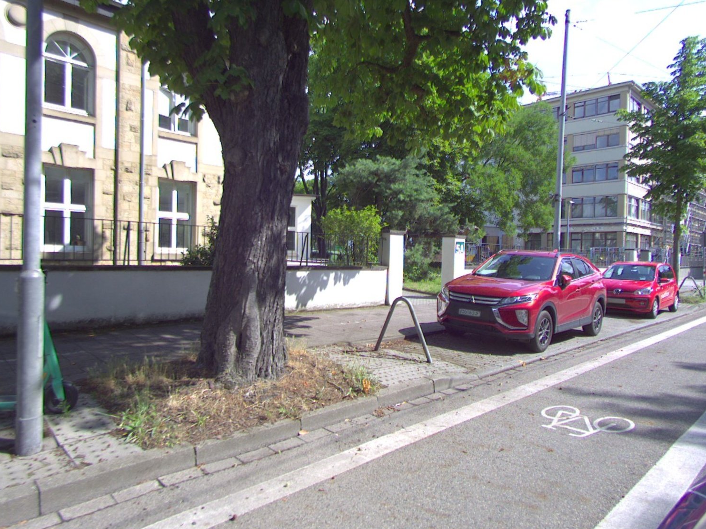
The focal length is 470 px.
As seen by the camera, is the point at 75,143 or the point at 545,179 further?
the point at 545,179

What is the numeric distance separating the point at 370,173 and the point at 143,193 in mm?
10386

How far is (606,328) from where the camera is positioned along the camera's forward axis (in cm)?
1080

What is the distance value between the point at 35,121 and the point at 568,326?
838cm

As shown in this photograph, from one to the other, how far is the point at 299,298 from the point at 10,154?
8.22m

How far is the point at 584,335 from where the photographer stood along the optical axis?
9729 millimetres

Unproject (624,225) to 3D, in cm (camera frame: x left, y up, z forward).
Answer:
(-3103, 430, 5614)

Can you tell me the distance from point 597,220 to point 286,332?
58843mm

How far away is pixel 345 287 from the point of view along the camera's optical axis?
11.5 metres

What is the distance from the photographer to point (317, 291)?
1080 cm

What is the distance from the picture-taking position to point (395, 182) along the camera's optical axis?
21357 millimetres

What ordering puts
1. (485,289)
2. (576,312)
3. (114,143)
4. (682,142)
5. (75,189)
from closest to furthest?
1. (485,289)
2. (576,312)
3. (114,143)
4. (75,189)
5. (682,142)

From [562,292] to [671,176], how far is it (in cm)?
1326

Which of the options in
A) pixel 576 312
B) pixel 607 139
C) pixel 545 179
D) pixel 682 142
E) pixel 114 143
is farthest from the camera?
pixel 607 139

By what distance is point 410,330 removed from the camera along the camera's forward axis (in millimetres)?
8758

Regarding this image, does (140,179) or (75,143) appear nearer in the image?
(75,143)

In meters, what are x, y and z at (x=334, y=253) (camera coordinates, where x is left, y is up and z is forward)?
(0.44, 0.25, 11.35)

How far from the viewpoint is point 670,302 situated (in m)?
14.1

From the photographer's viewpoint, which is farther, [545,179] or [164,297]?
[545,179]

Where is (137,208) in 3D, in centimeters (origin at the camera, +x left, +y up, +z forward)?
(639, 161, 1359)

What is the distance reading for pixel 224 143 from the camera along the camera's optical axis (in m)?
4.54

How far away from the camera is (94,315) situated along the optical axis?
742 cm

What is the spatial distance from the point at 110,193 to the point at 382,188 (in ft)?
36.6
